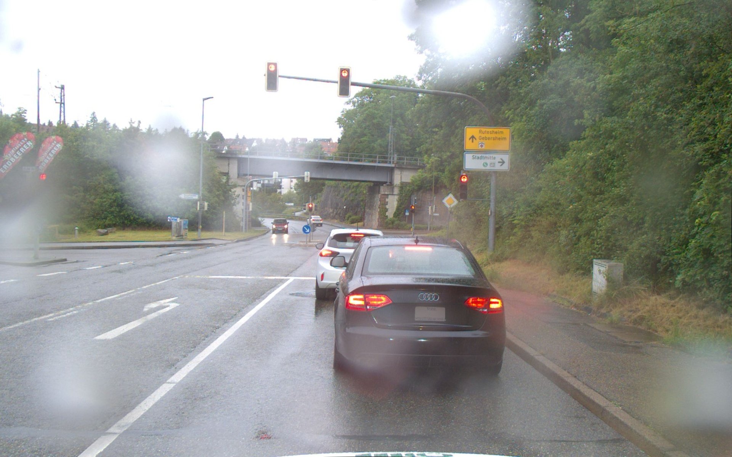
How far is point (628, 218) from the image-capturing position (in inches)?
473

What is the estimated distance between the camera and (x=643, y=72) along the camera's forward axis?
13.0 metres

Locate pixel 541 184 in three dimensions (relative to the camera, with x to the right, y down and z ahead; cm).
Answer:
(530, -121, 1928)

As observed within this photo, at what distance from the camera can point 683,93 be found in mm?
10382

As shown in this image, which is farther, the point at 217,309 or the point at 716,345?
the point at 217,309

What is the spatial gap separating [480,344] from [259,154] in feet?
240

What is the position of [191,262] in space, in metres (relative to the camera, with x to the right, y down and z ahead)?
(-7.13, 1.42, 24.33)

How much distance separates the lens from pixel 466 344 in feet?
18.5

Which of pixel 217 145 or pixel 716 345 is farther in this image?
pixel 217 145

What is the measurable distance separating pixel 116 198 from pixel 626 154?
5448 centimetres

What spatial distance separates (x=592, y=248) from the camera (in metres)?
13.3

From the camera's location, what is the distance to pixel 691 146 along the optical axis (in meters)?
9.97

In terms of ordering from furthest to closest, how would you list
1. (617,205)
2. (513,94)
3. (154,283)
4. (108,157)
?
(108,157) > (513,94) > (154,283) > (617,205)

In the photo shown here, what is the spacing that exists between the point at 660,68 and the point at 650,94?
4.34 ft

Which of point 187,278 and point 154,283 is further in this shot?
point 187,278

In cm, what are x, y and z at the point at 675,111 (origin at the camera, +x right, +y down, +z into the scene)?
(546, -194, 1106)

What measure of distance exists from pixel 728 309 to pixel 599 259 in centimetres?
384

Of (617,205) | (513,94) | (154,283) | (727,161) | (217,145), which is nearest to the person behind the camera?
(727,161)

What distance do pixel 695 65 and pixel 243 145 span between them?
68873 mm

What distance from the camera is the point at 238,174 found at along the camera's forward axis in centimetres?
7642

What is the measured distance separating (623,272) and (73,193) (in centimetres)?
5791

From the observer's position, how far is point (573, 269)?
14685mm

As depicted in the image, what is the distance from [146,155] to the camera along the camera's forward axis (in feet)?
222
